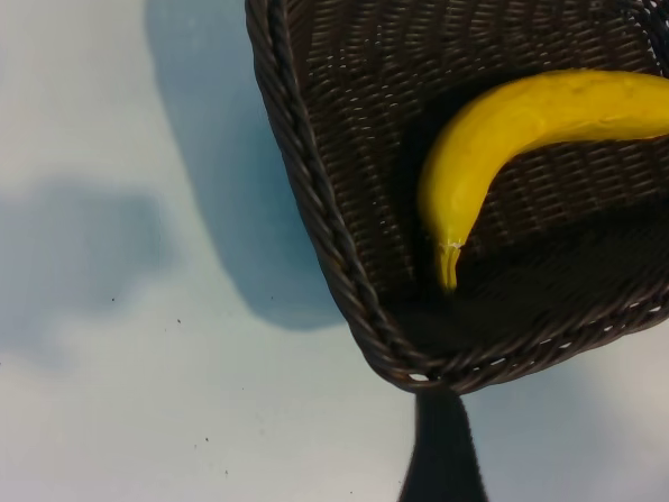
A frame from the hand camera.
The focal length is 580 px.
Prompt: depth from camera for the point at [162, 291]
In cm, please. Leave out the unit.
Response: 33.1

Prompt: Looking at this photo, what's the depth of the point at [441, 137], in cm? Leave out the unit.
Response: 35.9

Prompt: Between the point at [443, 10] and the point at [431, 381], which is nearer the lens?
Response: point at [431, 381]

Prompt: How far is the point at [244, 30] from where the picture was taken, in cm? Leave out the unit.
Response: 37.5

